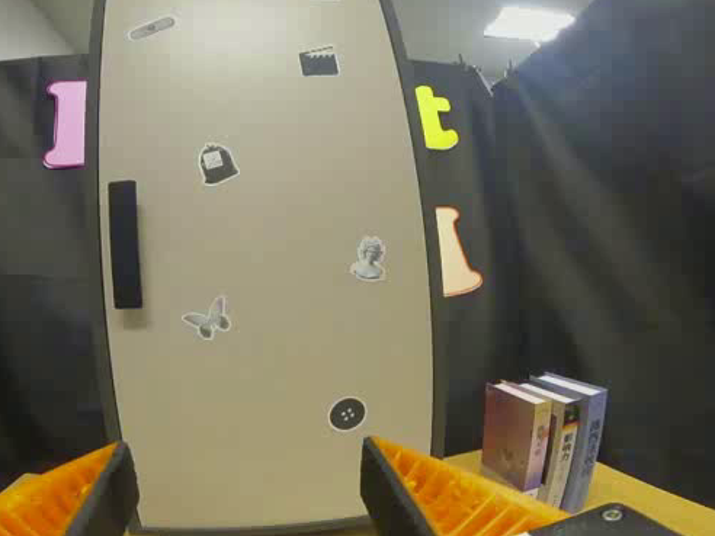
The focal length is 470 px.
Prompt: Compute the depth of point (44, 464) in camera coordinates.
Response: 875 millimeters

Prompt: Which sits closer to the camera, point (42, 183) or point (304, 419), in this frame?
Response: point (304, 419)

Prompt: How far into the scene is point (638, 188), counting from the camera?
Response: 829 millimeters

